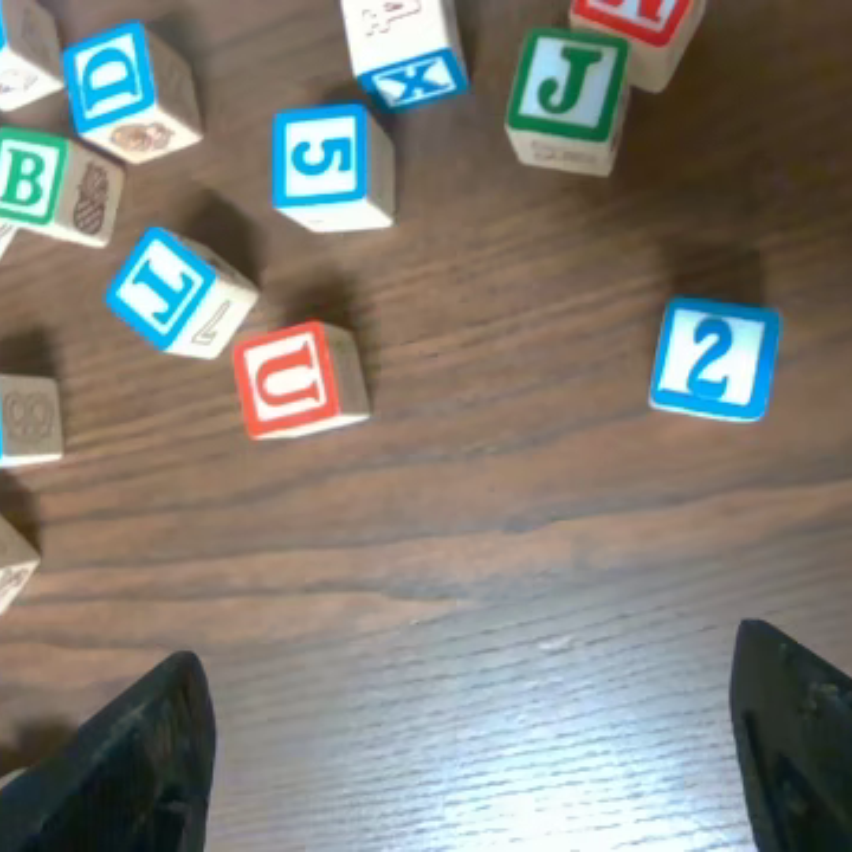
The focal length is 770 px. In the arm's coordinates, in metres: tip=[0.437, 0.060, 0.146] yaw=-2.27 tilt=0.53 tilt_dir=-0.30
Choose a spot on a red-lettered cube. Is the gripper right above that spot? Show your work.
Red-lettered cube: pixel (301, 386)
Going straight down, the gripper lands at: (560, 560)
Error right in the image ≈ -0.075 m
Error up in the image ≈ 0.053 m
Image right, in the arm's axes = (cos(yaw), sin(yaw)) = (cos(-2.27), sin(-2.27)) = (-0.644, -0.765)
Image up, in the arm's axes = (-sin(yaw), cos(yaw)) = (0.765, -0.644)
Move = error right · image right + error up · image up = -0.075 · (-0.644, -0.765) + 0.053 · (0.765, -0.644) = (0.089, 0.023) m
Goal = tip + move = (0.437, 0.060) + (0.089, 0.023) = (0.526, 0.083) m
Length of the move = √(0.089² + 0.023²) = 0.092 m
Lined up (within 0.02 m)? 0.092 ≥ 0.02, so no
